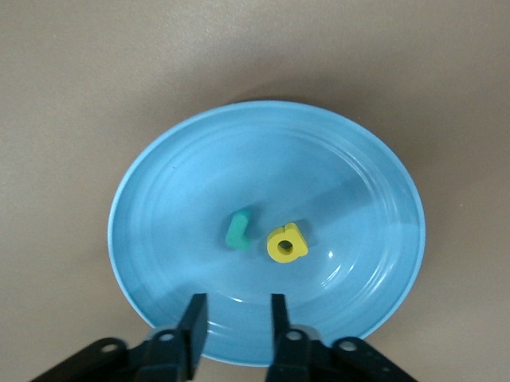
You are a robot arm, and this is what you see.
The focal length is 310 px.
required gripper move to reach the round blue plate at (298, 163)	right: 4 centimetres, then up: 8 centimetres, then forward: 3 centimetres
